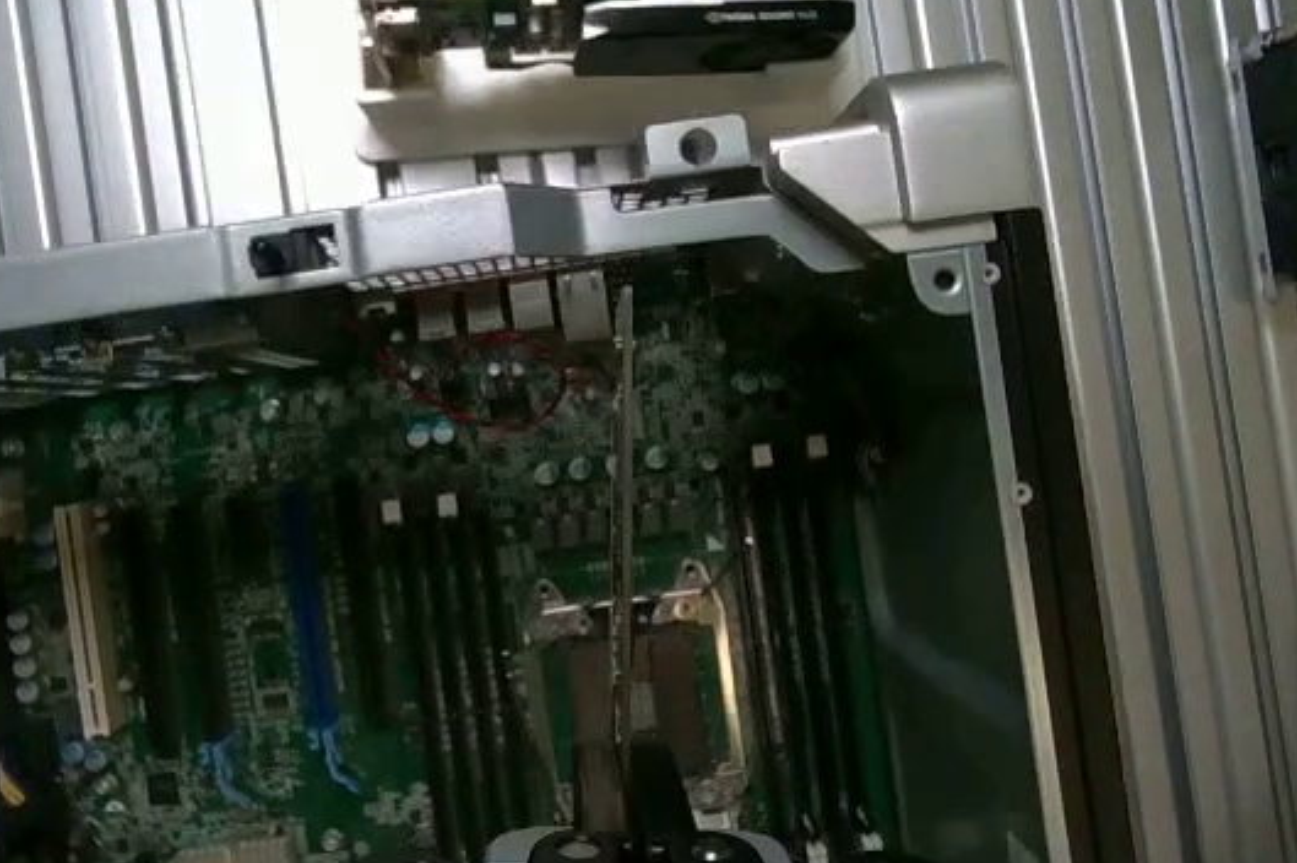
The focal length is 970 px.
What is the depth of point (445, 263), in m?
0.218
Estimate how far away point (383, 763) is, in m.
0.368
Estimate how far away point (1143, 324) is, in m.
0.384
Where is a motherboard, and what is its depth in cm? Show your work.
Position in the image: (312, 601)
Edge pixels: (14, 658), (854, 541)
Apparent span = sqrt((854 - 14)^2 + (658 - 541)^2) = 848 px
True span: about 32.2 cm
Distance = focal length * true span / apparent span = 970 * 32.2 / 848 = 36.8 cm
